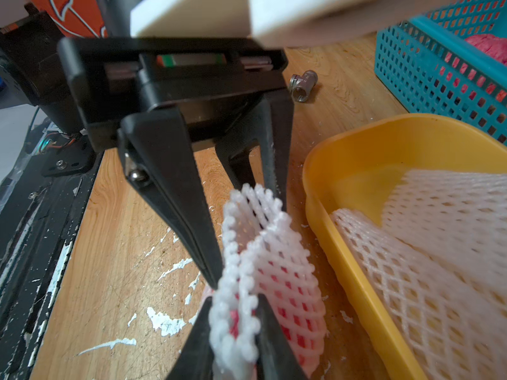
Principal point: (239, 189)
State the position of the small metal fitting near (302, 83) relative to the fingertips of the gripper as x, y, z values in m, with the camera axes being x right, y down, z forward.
(0.102, -0.196, 0.233)
